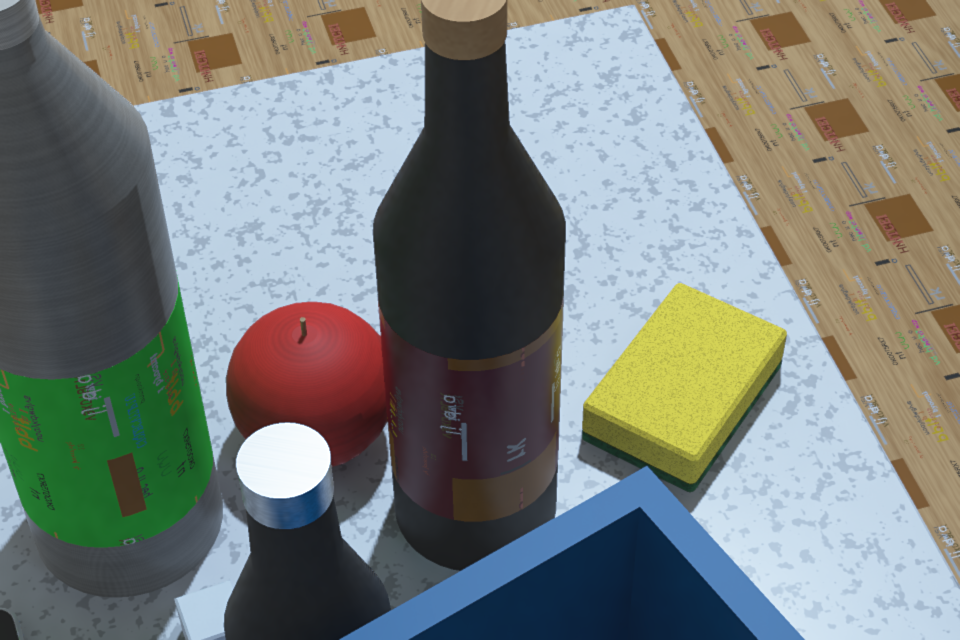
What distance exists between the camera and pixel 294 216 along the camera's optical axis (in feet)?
3.21

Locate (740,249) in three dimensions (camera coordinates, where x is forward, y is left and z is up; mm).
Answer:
(958, -138, 37)

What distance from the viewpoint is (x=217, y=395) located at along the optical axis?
89.7 centimetres

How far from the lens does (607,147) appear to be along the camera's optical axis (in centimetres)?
101.1

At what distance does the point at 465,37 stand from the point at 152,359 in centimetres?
19.7

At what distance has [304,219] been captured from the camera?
3.204ft

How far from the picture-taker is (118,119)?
2.172 ft

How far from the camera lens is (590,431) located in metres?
0.87

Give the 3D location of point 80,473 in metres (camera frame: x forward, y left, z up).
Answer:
(0.749, 0.165, -0.063)

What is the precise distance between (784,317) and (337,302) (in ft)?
0.75

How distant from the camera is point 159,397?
0.74 m

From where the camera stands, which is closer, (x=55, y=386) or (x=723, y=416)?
(x=55, y=386)

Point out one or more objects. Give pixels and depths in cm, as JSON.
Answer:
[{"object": "sponge", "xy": [683, 386], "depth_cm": 86.2}]

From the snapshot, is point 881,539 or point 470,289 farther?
point 881,539

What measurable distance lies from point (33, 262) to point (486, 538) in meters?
0.25

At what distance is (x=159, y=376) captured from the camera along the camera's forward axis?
2.402 ft

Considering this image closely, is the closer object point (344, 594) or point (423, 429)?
point (344, 594)

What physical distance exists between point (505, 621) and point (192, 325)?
343 millimetres
